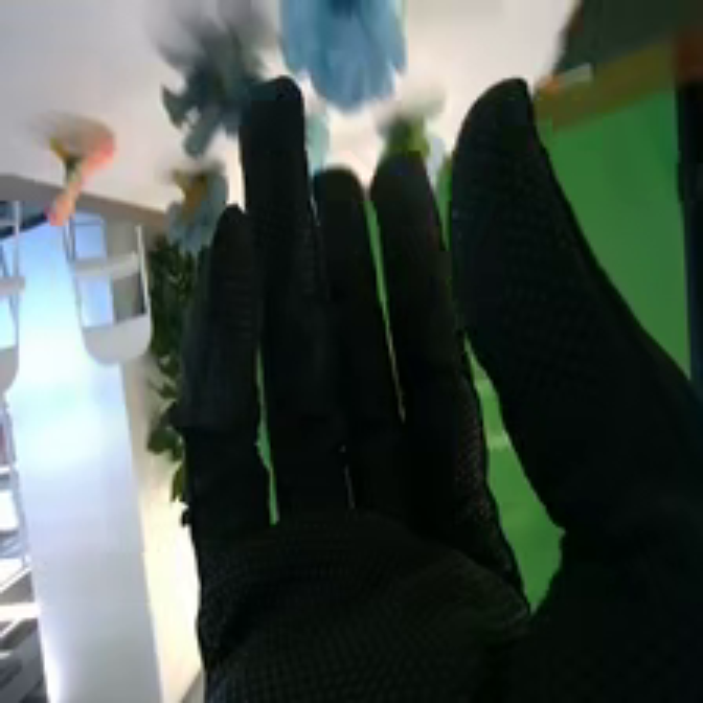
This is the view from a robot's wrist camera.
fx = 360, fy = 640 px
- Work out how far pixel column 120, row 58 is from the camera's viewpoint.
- Depth: 14.0 centimeters.
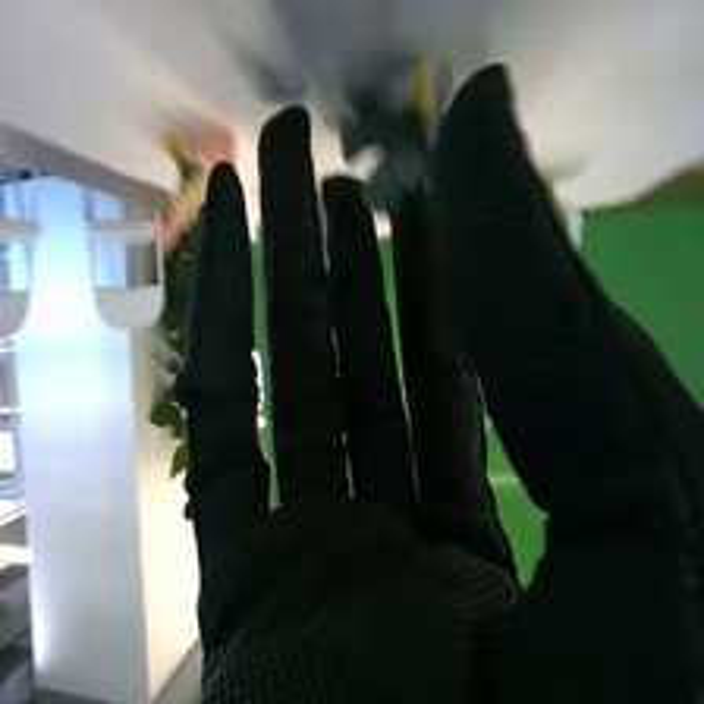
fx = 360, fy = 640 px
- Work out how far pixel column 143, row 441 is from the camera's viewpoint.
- Depth: 257.8 centimeters.
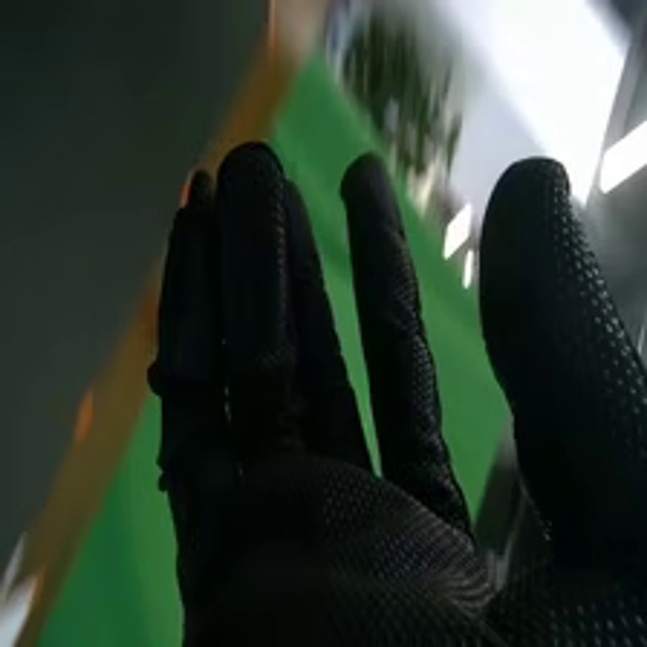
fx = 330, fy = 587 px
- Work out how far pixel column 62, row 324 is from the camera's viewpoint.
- Depth: 24.0 centimeters.
